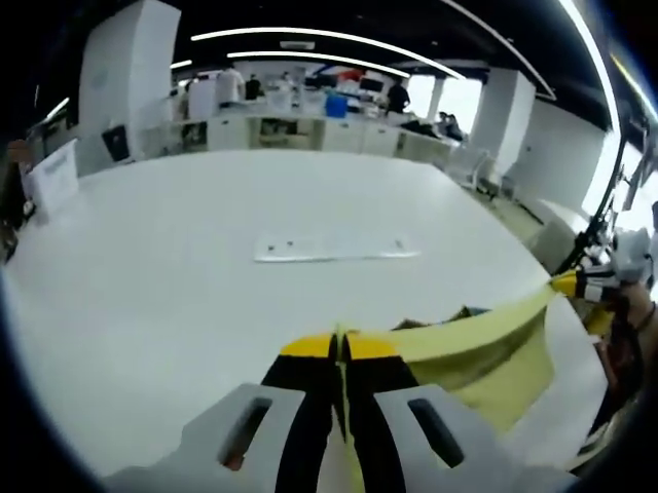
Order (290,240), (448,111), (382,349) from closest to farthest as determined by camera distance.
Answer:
(382,349), (290,240), (448,111)

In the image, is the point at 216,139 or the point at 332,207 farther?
the point at 216,139

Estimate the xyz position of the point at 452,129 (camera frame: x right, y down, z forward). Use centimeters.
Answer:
(216.9, -211.1, 329.3)

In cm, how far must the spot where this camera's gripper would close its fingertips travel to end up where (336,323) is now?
13.6

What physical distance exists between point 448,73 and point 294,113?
4890 mm

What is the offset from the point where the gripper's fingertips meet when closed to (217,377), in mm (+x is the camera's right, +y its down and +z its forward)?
(-121, 89, 45)

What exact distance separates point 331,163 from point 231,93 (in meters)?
3.62

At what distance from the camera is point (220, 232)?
347mm

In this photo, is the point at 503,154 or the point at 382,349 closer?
the point at 382,349

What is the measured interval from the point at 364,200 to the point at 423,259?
0.694 feet

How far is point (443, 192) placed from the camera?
2.208 ft

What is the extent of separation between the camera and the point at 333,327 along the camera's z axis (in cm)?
24.6

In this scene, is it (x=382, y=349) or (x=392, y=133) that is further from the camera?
(x=392, y=133)

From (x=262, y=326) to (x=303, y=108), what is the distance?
2160 millimetres

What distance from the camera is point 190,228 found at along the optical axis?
1.119 ft

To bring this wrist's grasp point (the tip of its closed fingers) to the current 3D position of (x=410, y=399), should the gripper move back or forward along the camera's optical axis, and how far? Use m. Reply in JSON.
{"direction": "back", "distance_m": 0.070}

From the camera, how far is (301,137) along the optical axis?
3.91 meters

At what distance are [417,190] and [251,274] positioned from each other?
54.6 cm

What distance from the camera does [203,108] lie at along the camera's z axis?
145.1cm

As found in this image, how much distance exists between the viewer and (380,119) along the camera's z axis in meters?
2.47

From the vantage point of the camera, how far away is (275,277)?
0.959ft

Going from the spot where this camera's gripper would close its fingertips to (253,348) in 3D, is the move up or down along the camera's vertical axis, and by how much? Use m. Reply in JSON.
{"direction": "down", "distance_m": 0.066}

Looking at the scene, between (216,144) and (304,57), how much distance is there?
4.87 metres

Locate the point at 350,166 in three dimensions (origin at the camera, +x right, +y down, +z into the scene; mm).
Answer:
(43, -251, 697)

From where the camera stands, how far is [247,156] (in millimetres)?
665

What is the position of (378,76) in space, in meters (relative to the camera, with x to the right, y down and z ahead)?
(1.178, -4.701, 4.805)

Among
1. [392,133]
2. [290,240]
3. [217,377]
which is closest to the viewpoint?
[217,377]
